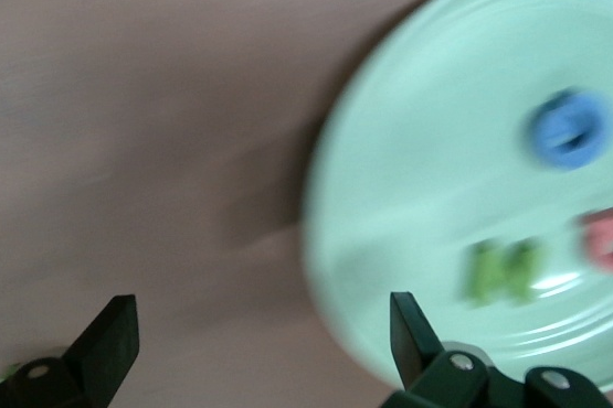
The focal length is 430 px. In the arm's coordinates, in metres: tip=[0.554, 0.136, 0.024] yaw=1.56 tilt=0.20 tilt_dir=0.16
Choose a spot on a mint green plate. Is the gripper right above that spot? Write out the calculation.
Mint green plate: pixel (425, 171)
Going straight down, the gripper lands at: (264, 257)
Error right in the image ≈ 0.069 m
Error up in the image ≈ 0.041 m
Image right, in the arm's axes = (cos(yaw), sin(yaw)) = (cos(1.56), sin(1.56)) = (0.011, 1.000)
Image up, in the arm's axes = (-sin(yaw), cos(yaw)) = (-1.000, 0.011)
Move = error right * image right + error up * image up = 0.069 * (0.011, 1.000) + 0.041 * (-1.000, 0.011) = (-0.040, 0.069) m
Goal = tip + move = (0.554, 0.136) + (-0.040, 0.069) = (0.514, 0.205) m
Length of the move = sqrt((-0.040)^2 + 0.069^2) = 0.080 m
Lined up (within 0.02 m)? 0.080 >= 0.02, so no
